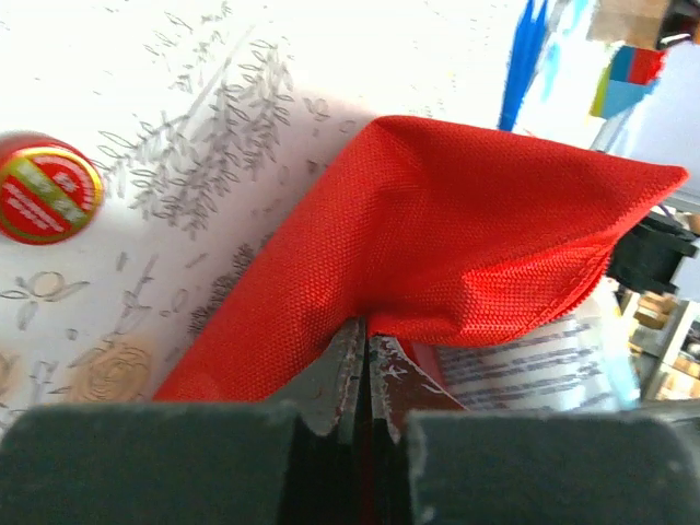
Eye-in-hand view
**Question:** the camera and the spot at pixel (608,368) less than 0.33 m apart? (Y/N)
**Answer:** Y

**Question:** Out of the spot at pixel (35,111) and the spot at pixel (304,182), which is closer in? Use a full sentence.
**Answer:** From the camera's viewpoint, the closer of the spot at pixel (35,111) and the spot at pixel (304,182) is the spot at pixel (35,111).

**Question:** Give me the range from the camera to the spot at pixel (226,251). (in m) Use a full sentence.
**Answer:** The spot at pixel (226,251) is at a depth of 0.175 m.

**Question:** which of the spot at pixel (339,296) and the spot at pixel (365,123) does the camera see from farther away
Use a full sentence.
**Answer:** Between the spot at pixel (339,296) and the spot at pixel (365,123), the more distant from the lens is the spot at pixel (365,123).

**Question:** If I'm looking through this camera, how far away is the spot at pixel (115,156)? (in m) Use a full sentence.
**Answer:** Seen from the camera, the spot at pixel (115,156) lies at a depth of 0.130 m.

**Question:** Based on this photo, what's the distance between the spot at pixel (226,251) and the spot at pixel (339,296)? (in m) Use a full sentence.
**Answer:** The spot at pixel (339,296) lies at a distance from the spot at pixel (226,251) of about 0.058 m.

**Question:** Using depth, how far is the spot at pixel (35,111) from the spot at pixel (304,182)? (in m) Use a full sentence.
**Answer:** A string stretched from the spot at pixel (35,111) to the spot at pixel (304,182) would measure 0.098 m.

